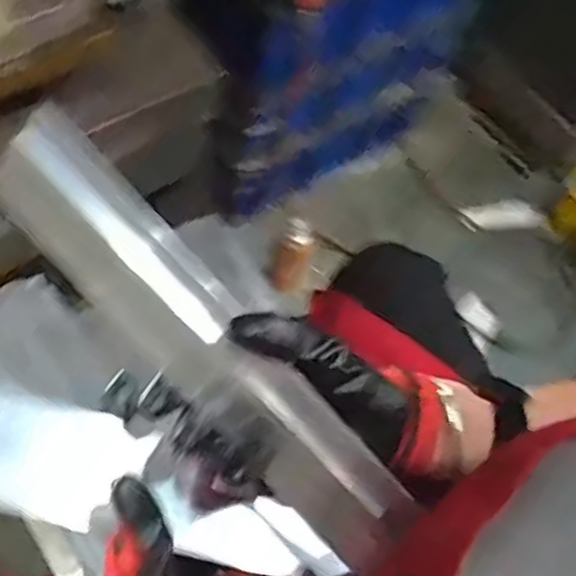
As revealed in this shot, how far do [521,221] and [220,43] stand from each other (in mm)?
735

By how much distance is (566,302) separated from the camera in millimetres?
1667

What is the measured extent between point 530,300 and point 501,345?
261 mm

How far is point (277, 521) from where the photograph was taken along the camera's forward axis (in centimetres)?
42.6

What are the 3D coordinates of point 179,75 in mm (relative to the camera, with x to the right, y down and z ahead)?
(-110, -211, 722)

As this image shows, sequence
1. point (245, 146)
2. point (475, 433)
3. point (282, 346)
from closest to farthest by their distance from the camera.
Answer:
point (282, 346) < point (475, 433) < point (245, 146)

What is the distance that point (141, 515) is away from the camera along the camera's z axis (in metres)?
0.355

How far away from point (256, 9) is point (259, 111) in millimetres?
154

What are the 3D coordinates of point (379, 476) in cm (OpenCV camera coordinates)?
(4.9, 10.3, 38.9)

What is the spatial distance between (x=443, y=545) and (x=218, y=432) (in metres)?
0.135

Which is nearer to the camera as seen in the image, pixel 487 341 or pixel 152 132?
pixel 152 132

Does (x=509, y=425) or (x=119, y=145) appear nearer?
(x=509, y=425)

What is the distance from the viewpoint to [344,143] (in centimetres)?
154.5

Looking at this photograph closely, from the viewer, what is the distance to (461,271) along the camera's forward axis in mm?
1668

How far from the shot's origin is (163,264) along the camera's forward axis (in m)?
0.392

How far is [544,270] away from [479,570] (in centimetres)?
144.6

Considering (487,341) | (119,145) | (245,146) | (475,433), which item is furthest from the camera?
(487,341)

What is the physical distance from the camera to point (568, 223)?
1.570 m

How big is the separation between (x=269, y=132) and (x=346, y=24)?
0.671 feet

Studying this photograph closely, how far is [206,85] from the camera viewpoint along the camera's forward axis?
2.400ft

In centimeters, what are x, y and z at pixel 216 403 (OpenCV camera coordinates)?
(-4.2, 6.6, 40.2)

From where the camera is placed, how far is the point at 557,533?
0.277m
